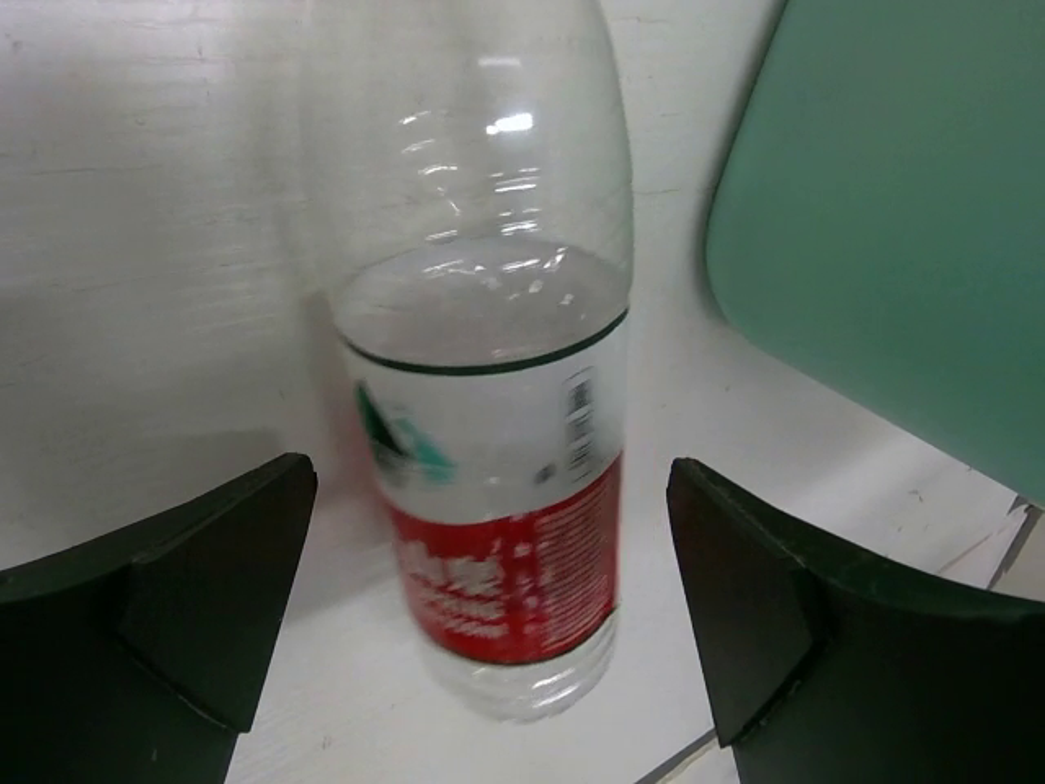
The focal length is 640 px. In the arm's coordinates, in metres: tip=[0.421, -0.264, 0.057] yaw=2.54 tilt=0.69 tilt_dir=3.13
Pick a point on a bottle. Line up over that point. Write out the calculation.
Bottle: pixel (498, 490)
Spot straight below the gripper: (487, 470)
Offset right in the picture ≈ -0.010 m
Offset up in the picture ≈ 0.010 m (measured parallel to the ground, though from here the point appears below the landing spot)
Picture right, in the arm's axes = (cos(yaw), sin(yaw)) = (cos(2.54), sin(2.54)) = (-0.824, 0.566)
Picture up, in the arm's axes = (-sin(yaw), cos(yaw)) = (-0.566, -0.824)
Move = offset right × picture right + offset up × picture up = -0.010 × (-0.824, 0.566) + 0.010 × (-0.566, -0.824) = (0.003, -0.014) m
New position = tip + move = (0.421, -0.264) + (0.003, -0.014) = (0.424, -0.278) m
Length of the move = √(0.003² + (-0.014)²) = 0.014 m
Lined up already (within 0.02 m)? 0.014 < 0.02, so yes
